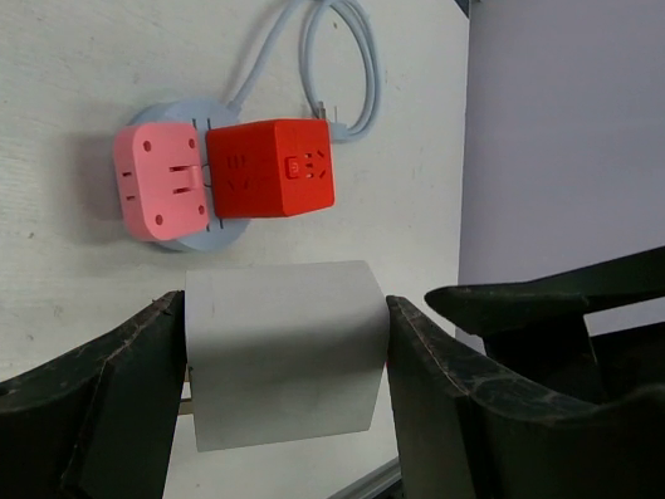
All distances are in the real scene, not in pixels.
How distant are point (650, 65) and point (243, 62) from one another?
64.9 centimetres

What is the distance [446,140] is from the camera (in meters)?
0.756

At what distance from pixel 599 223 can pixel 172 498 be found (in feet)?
2.273

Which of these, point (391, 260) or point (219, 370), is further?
point (391, 260)

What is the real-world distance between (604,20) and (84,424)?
91.6cm

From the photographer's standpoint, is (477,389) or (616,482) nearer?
(616,482)

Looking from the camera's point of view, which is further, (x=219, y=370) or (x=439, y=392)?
(x=219, y=370)

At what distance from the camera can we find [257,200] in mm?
307

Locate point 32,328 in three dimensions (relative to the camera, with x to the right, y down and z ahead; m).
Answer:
(-0.164, 0.043, 0.259)

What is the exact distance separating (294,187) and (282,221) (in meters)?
0.131

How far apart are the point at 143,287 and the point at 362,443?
358 mm

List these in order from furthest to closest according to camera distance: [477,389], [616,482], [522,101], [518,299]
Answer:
[522,101], [518,299], [477,389], [616,482]

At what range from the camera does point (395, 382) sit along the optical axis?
0.433 feet

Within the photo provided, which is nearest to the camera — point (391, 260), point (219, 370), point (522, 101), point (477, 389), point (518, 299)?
point (477, 389)

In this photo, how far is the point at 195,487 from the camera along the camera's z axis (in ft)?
1.185

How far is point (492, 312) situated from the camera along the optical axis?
0.222 metres

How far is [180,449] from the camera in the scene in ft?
1.139

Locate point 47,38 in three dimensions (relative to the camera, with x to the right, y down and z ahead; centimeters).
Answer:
(-15.6, -11.6, 26.0)

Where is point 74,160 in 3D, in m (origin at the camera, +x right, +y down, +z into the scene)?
(-0.149, -0.052, 0.276)

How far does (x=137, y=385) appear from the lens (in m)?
0.101

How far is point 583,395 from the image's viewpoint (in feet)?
0.764

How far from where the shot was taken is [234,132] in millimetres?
307

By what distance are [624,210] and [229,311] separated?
764 mm
